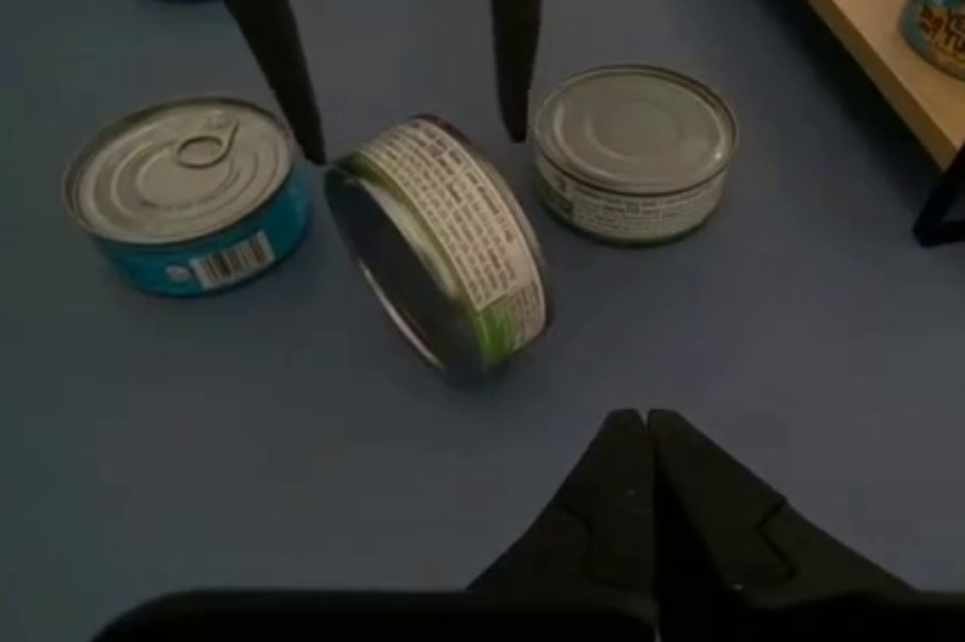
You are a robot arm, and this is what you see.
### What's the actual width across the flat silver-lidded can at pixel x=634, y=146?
8.2 centimetres or so.

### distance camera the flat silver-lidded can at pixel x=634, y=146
It's roughly 29.9 centimetres from the lens.

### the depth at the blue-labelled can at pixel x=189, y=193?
28.0 centimetres from the camera.

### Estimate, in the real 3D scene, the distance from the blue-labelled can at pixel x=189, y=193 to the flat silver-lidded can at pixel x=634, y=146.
17.6 centimetres

